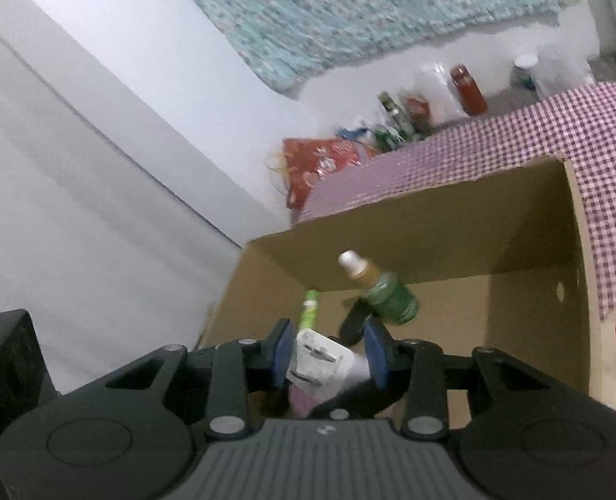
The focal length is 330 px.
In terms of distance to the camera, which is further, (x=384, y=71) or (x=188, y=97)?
(x=384, y=71)

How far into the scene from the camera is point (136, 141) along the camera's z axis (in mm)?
1017

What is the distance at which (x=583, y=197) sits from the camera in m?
0.24

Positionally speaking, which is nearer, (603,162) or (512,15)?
(603,162)

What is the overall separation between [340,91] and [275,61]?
1.020 ft

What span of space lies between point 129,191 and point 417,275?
1.12m

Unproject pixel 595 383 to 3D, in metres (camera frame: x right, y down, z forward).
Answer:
(0.118, 0.056, 0.092)

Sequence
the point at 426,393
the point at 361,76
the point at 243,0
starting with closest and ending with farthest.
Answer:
the point at 426,393 < the point at 243,0 < the point at 361,76

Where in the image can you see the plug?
(322, 368)

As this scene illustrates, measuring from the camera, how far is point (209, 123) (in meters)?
1.05

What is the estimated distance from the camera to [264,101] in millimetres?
1277

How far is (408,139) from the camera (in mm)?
1292

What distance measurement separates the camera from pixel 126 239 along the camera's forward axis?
3.589ft

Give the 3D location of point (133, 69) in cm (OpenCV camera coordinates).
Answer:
(-56.0, -56.9, 84.7)

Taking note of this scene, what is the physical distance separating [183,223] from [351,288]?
103.3 centimetres

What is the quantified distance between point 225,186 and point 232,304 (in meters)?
0.85

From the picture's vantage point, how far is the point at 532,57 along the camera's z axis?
0.90 meters

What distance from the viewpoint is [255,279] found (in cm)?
37.6
